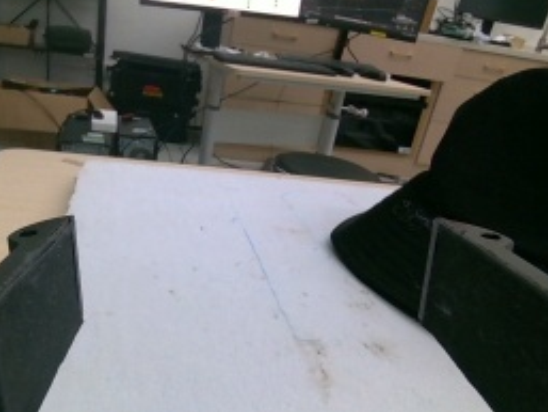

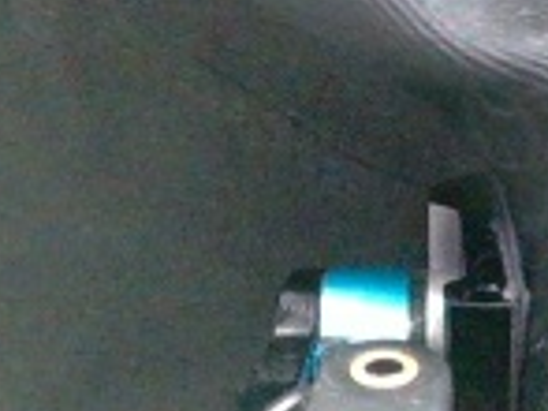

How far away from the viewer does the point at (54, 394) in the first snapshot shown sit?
Somewhere near 17.3cm.
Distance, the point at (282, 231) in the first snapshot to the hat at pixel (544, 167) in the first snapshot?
Around 17.3cm.
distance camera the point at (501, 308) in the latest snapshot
It's about 7.8cm away.
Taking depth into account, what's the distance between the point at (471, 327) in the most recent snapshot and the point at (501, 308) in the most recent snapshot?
0.4cm or so.
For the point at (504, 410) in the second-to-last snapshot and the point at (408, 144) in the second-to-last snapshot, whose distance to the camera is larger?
I'd go with the point at (408, 144) in the second-to-last snapshot.
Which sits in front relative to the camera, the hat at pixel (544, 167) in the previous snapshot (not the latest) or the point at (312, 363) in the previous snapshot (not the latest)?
The nearer one is the point at (312, 363) in the previous snapshot (not the latest).
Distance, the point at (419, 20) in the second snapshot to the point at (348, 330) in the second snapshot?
Roughly 3.2cm in a straight line.
